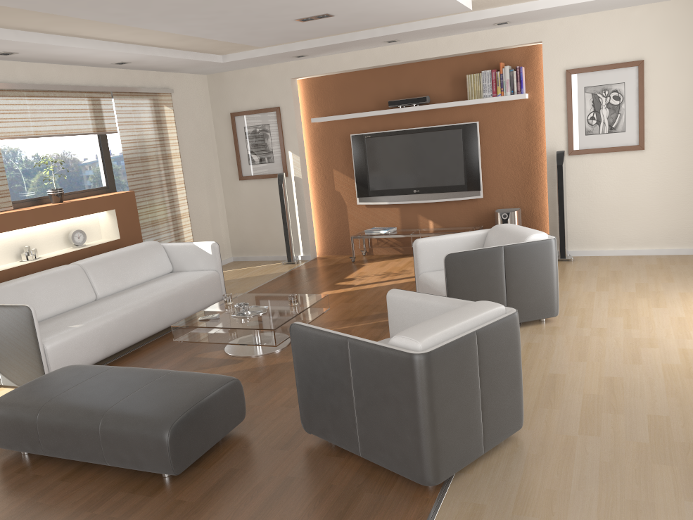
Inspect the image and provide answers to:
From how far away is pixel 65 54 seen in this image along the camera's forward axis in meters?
5.53

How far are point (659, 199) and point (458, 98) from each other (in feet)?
8.00

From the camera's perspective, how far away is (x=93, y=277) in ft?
18.1

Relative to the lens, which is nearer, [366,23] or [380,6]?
[380,6]

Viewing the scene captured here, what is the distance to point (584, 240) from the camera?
682 centimetres

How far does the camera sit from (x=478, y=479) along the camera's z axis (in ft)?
9.22

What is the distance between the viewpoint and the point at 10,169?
5.82 meters

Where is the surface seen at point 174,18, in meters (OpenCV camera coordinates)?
(-1.24, -1.74, 4.50)

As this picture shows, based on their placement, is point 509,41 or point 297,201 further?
point 297,201

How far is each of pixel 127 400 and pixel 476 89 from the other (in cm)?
525

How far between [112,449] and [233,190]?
5688mm

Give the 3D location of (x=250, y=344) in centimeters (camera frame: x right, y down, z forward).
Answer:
(-68, 60, 445)

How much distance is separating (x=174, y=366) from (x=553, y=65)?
4849 millimetres

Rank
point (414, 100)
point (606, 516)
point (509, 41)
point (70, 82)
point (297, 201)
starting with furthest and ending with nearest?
point (297, 201), point (414, 100), point (509, 41), point (70, 82), point (606, 516)

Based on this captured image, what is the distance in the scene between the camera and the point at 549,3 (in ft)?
18.8

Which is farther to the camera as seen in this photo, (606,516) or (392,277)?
(392,277)

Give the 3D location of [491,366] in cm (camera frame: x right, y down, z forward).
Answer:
(67, 49, 289)

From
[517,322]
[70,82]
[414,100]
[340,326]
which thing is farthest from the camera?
[414,100]

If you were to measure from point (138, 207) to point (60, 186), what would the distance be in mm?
890

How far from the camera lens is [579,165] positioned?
21.9 feet

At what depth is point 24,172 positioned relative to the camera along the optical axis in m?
5.96

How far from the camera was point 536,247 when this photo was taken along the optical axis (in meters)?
4.63

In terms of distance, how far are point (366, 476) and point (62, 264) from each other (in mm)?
4213
